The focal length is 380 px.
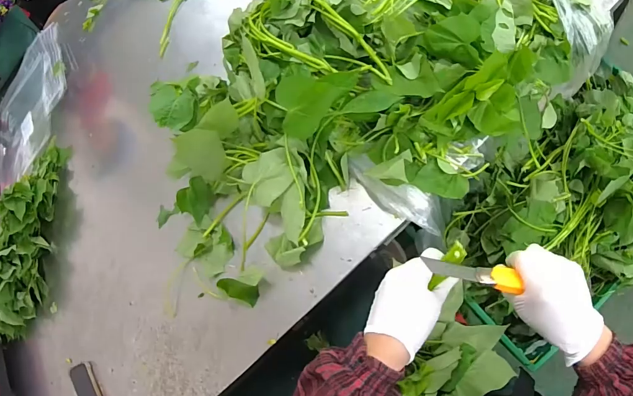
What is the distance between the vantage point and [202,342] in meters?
0.526

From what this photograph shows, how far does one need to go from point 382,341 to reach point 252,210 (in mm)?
281

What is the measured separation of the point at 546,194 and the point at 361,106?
374mm

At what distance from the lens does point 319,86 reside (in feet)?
1.360

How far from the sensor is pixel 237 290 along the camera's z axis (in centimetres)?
50.3

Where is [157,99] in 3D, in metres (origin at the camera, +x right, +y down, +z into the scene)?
(-0.245, -0.136, 0.524)

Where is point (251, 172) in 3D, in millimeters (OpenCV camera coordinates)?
(-89, -32, 507)

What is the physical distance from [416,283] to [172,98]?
0.414 meters

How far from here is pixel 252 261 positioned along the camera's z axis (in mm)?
534

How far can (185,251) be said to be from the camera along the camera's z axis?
580mm

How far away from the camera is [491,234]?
620mm

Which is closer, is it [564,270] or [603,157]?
[564,270]

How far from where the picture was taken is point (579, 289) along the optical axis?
0.988ft

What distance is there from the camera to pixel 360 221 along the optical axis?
488 mm

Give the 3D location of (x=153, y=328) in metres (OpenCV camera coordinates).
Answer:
(-0.277, 0.212, 0.561)

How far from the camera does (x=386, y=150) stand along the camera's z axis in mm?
472

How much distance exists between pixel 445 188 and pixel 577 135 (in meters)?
0.310

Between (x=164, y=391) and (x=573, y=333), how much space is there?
0.578 m

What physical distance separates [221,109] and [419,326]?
0.352m

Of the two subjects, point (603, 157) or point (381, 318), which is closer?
point (381, 318)
